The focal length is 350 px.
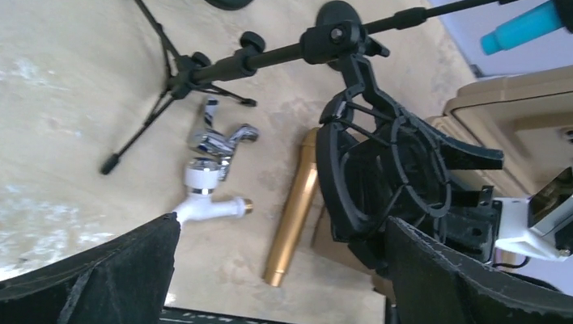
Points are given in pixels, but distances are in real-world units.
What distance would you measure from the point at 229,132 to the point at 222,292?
0.206 metres

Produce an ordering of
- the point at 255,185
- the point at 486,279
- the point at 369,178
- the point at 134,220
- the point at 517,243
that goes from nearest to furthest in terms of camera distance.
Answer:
the point at 486,279, the point at 369,178, the point at 517,243, the point at 134,220, the point at 255,185

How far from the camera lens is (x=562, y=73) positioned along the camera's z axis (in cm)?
35.2

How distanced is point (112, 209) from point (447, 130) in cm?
41.5

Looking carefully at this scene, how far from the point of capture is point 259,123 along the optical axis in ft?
1.555

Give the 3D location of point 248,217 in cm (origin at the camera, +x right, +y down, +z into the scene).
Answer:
(-5.1, 7.5, 46.9)

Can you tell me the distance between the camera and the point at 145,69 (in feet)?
1.228

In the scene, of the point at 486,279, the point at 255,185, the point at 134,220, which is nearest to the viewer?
the point at 486,279

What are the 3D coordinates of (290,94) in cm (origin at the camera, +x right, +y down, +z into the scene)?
(0.6, -9.7, 50.6)

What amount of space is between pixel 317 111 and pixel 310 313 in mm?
326

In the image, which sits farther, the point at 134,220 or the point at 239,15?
the point at 239,15

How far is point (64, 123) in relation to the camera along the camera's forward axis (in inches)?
12.97

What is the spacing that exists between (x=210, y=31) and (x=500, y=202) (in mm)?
355

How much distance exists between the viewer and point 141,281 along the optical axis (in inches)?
4.55

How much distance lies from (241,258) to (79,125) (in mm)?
248

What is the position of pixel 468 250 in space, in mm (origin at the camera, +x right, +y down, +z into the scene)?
(105, 51, 195)

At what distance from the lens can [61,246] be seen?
13.11 inches

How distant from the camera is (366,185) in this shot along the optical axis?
17.9 centimetres

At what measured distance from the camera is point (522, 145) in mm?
528

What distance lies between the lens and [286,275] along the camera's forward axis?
51.9 centimetres

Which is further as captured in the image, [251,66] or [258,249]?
[258,249]

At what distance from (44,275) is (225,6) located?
1.315ft

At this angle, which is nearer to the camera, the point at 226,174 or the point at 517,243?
the point at 517,243
